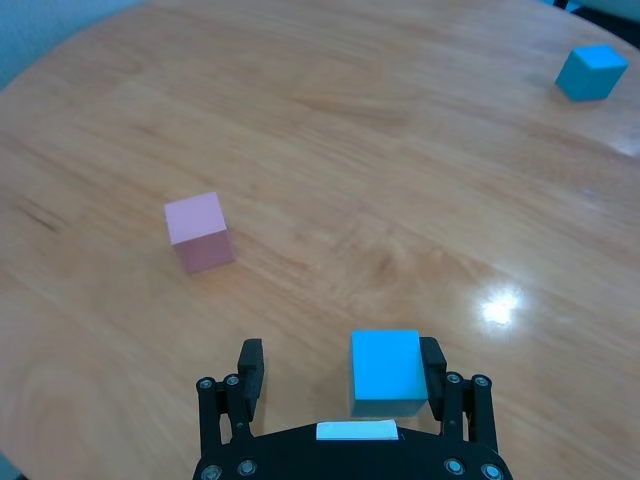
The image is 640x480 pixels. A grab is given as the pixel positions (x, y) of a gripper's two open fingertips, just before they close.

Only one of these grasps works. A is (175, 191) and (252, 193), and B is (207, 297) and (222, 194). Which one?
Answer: B

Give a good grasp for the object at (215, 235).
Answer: [[160, 254], [247, 229]]

